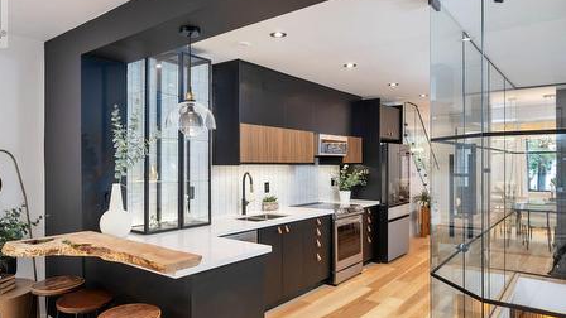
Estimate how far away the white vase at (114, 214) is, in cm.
259.8
